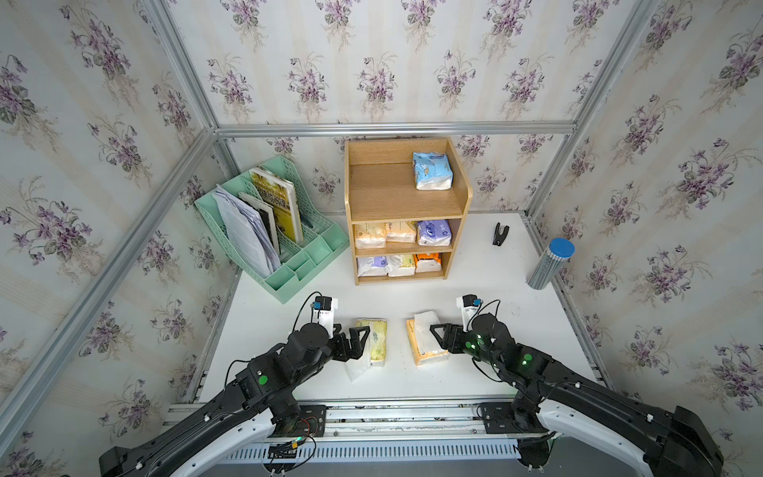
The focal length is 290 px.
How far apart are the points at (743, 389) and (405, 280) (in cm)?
78.2
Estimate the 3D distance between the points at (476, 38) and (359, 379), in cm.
100.3
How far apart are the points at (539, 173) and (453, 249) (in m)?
0.54
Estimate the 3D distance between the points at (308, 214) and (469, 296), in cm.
72.7
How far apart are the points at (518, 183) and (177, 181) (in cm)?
116.0
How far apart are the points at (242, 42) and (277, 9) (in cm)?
13.2
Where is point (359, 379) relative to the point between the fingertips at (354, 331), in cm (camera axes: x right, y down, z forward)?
0.6, 15.8, 7.0
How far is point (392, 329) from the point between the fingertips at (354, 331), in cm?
18.5
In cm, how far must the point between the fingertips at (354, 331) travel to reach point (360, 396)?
19.9
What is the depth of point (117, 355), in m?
0.63
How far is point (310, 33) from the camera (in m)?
0.78
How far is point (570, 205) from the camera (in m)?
1.01
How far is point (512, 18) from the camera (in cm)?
76.4
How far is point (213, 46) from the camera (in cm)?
79.4
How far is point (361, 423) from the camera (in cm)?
75.8
